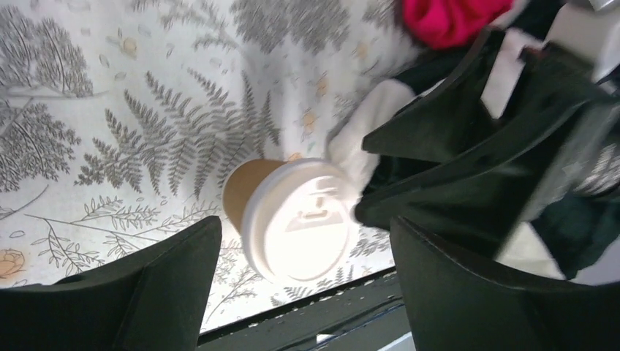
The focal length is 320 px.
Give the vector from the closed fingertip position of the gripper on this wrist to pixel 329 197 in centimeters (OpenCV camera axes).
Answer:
(1.4, -0.7, 5.6)

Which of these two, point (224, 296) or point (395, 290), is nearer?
point (224, 296)

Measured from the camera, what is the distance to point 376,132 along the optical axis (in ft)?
0.821

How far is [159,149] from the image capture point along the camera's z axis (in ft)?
0.772

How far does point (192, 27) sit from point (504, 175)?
0.226 metres

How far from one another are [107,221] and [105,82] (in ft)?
0.319

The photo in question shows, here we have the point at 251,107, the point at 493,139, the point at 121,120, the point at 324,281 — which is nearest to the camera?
the point at 493,139

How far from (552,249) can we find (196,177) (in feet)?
1.249

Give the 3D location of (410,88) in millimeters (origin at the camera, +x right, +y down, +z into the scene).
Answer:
(101, -93, 320)

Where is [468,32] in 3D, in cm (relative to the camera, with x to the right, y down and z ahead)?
(17.5, -16.3, 34.7)

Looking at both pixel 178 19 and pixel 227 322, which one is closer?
pixel 178 19

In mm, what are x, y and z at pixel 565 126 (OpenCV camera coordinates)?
(102, -21, 125)

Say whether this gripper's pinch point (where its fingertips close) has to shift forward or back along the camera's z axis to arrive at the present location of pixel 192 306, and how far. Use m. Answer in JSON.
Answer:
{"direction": "back", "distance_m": 0.036}

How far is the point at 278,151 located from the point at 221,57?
0.093 meters

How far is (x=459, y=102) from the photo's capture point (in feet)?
0.735

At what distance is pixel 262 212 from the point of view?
18.8cm

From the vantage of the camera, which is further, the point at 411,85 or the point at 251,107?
the point at 411,85

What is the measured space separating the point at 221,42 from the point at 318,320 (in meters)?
0.314

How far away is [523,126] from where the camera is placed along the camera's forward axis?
0.136m

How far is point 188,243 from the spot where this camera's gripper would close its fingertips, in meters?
0.057

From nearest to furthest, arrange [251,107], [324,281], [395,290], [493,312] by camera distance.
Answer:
[493,312] < [251,107] < [324,281] < [395,290]

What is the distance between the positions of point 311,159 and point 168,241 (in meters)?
0.115

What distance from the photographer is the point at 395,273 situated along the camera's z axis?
1.449 ft

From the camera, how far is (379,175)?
31.6 cm

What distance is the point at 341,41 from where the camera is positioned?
0.308 m

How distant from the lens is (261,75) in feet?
0.881

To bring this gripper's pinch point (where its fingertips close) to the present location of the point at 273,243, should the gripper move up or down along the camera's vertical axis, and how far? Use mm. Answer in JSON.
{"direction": "down", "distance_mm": 20}
